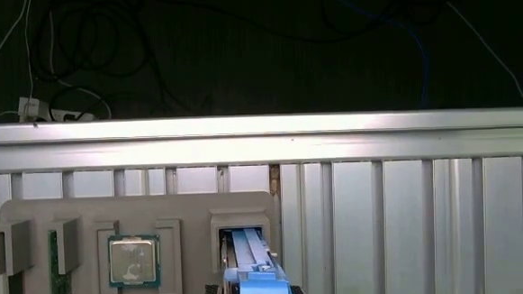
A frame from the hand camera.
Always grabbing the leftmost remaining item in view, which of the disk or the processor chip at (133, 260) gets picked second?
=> The disk.
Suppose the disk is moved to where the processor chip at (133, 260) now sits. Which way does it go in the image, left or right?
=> Left.
